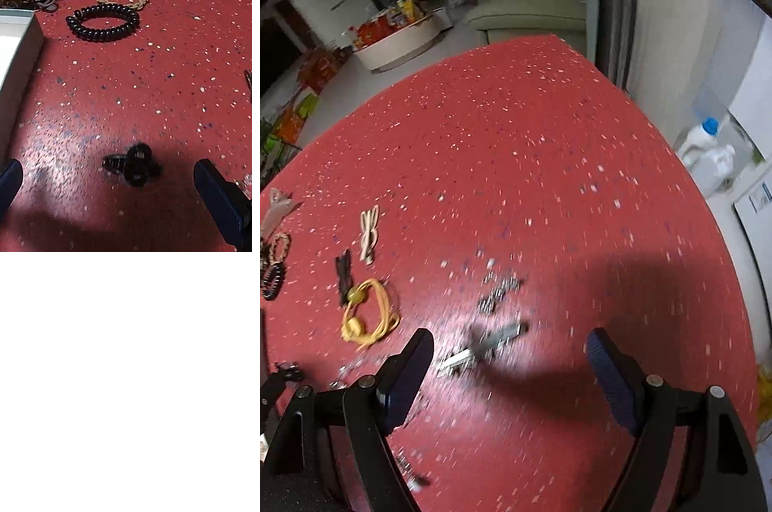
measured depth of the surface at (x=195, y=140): 156 mm
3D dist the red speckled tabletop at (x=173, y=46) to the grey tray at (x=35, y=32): 120 mm
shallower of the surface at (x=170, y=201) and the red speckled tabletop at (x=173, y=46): The surface at (x=170, y=201)
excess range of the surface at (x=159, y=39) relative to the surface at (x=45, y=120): 29 mm
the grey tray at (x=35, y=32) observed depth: 138 mm
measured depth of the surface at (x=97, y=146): 147 mm
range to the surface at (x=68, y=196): 136 mm
